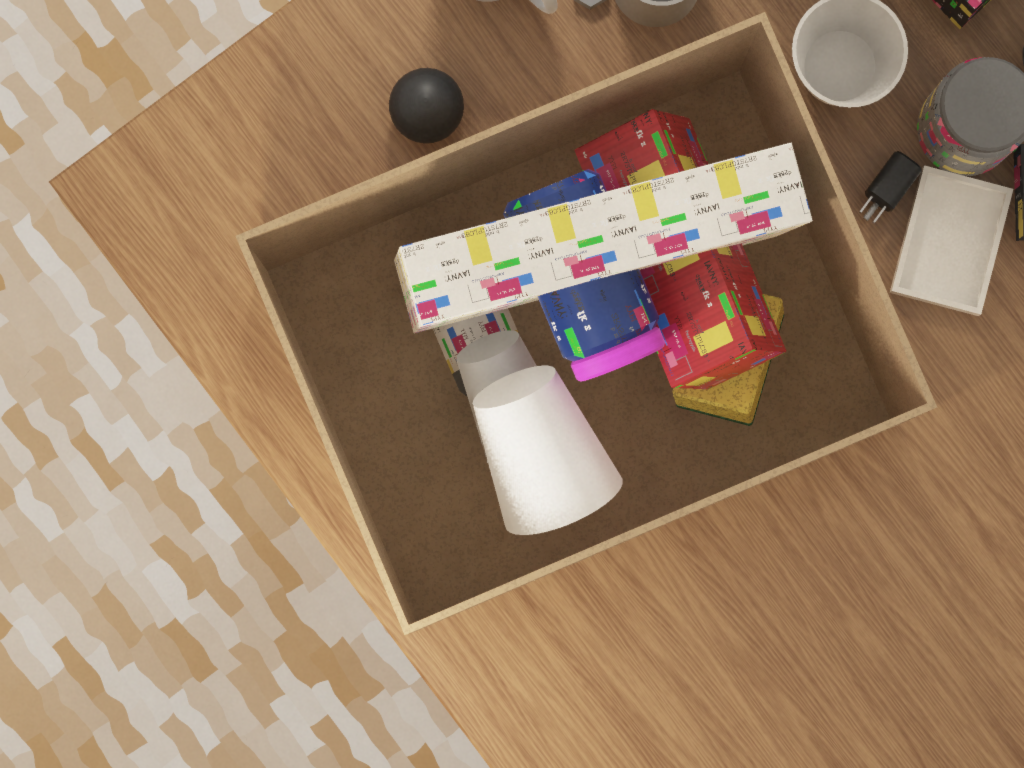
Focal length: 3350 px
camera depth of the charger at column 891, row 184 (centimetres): 251
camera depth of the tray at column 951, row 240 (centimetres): 254
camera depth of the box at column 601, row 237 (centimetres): 230
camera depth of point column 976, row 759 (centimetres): 252
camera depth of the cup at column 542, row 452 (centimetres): 234
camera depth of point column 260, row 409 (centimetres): 253
